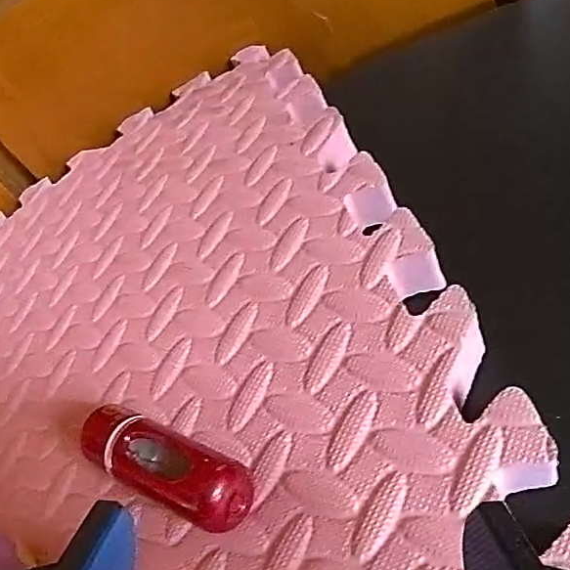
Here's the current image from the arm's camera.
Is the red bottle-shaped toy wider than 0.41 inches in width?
yes

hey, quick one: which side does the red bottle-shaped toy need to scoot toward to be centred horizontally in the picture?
right

